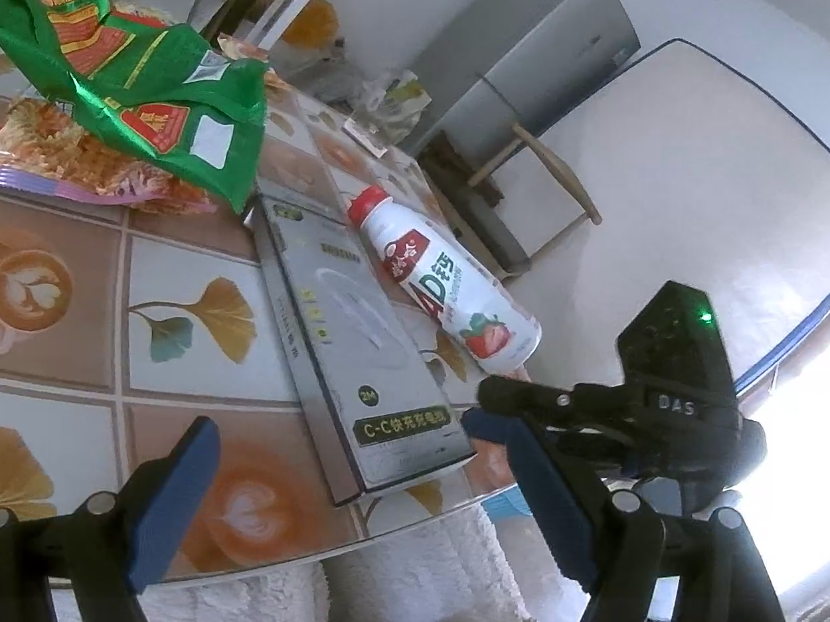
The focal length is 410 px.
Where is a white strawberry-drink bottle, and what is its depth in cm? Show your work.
Position in the image: (445, 283)
Endpoints: (358, 194), (526, 362)
Size in the image = √((526 − 358)² + (362 − 194)²) = 238 px
True size ≈ 19.9 cm
Depth = focal length × true size / size in the image = 410 × 19.9 / 238 = 34.3 cm
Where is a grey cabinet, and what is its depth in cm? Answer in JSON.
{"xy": [529, 50], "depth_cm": 153.1}
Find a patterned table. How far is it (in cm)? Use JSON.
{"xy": [30, 422], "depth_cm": 10.3}
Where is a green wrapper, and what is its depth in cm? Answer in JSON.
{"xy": [117, 64], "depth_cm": 18.3}
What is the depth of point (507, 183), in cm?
187.5
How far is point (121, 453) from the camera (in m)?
0.124
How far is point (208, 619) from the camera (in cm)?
12.2
